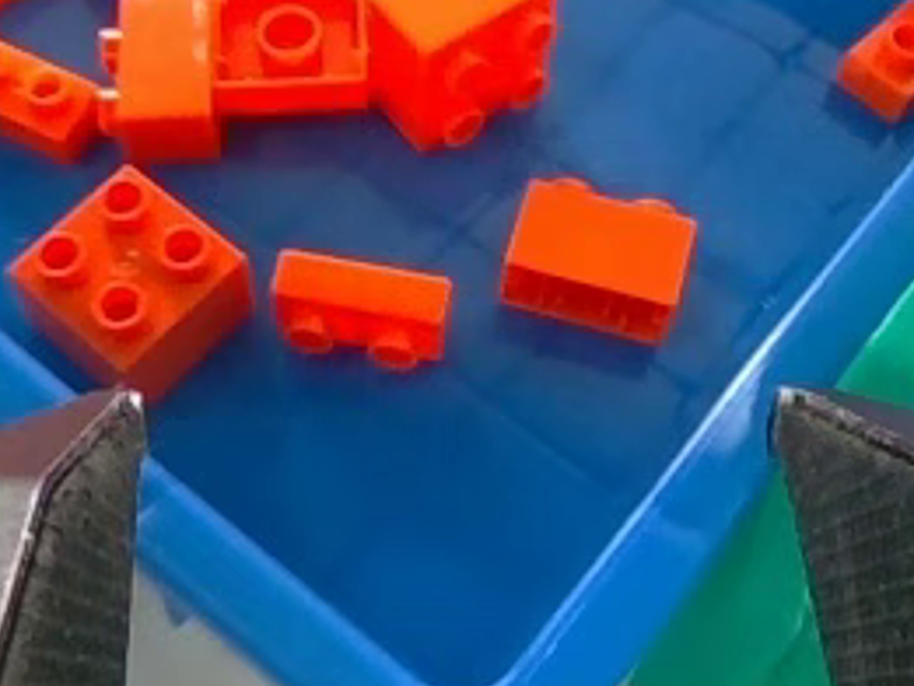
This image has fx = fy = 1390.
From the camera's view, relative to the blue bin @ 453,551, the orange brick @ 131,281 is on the left.
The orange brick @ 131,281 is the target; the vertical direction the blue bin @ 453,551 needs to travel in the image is up.
